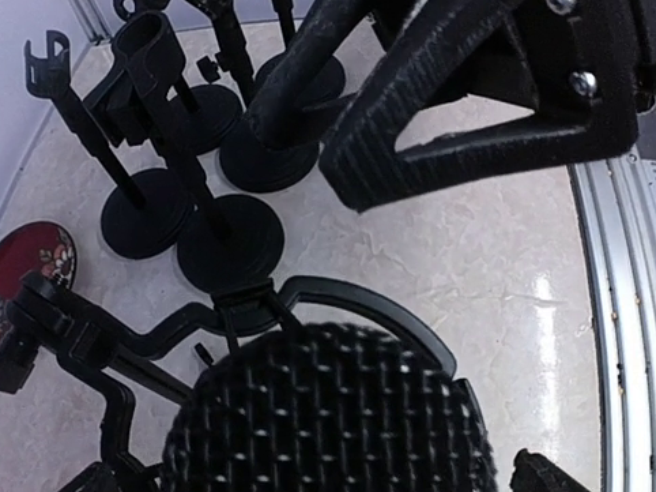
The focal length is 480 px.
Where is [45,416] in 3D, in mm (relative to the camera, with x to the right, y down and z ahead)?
(-284, 172, 407)

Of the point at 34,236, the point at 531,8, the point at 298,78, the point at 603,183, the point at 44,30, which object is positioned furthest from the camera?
the point at 44,30

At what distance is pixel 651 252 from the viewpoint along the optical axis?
414 mm

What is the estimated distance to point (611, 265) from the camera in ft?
1.364

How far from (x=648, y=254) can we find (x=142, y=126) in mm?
467

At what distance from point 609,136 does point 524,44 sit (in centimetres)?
3.0

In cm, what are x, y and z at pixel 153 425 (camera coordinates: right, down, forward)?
(-15.7, 16.2, 39.4)

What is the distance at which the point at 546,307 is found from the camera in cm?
40.6

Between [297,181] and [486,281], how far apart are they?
8.62 inches

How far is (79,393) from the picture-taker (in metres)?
0.416

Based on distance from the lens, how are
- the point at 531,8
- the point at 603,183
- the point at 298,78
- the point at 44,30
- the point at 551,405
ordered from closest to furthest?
the point at 531,8, the point at 298,78, the point at 551,405, the point at 603,183, the point at 44,30

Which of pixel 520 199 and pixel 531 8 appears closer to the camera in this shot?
pixel 531 8

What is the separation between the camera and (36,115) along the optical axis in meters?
0.636

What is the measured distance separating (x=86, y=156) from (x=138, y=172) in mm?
116

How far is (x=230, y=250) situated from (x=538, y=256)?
29.6 cm

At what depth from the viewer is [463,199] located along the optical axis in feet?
1.549

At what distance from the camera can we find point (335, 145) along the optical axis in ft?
0.330

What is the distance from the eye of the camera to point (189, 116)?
556mm

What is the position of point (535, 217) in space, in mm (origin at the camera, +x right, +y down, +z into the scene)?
(208, -29, 452)

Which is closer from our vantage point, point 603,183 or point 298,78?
point 298,78

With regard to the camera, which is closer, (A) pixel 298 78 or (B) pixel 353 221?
(A) pixel 298 78

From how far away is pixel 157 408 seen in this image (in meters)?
0.403

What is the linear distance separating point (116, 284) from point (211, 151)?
0.187m
